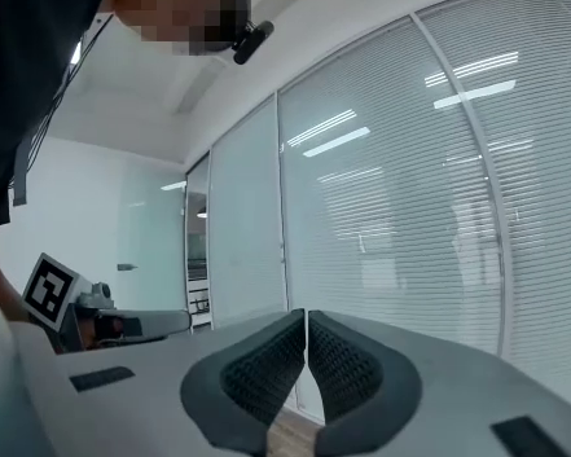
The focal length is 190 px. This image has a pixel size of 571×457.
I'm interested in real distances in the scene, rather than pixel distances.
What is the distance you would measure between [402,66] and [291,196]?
0.913 m

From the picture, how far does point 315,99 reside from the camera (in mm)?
1029

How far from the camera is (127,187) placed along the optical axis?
82.20 inches

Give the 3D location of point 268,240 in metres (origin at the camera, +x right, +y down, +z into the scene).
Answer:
(-0.107, 0.075, 1.248)

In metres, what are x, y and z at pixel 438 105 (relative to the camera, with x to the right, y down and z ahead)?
(0.627, -0.507, 0.575)

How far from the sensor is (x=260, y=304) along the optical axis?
1.292 meters

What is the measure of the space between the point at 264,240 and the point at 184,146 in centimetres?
236.2

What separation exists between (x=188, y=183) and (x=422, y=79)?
9.034 feet

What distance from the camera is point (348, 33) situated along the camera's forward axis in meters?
0.847

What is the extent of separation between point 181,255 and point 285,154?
79.63 inches

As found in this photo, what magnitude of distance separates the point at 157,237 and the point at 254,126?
6.041 feet

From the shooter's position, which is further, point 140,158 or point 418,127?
point 140,158

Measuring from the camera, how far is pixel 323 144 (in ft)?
3.236

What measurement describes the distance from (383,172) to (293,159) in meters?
0.562

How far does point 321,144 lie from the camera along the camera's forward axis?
3.260ft

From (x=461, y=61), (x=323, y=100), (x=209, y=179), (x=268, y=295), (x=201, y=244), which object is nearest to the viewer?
(x=461, y=61)

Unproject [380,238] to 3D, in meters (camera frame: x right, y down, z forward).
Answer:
(0.402, 0.049, 0.777)

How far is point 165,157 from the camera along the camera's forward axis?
247.9cm

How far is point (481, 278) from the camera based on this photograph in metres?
0.495

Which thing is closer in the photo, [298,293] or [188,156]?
[298,293]

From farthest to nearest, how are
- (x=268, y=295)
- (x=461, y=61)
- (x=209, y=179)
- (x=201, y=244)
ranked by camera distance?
(x=201, y=244)
(x=209, y=179)
(x=268, y=295)
(x=461, y=61)

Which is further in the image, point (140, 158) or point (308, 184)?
point (140, 158)

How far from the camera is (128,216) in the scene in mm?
2068
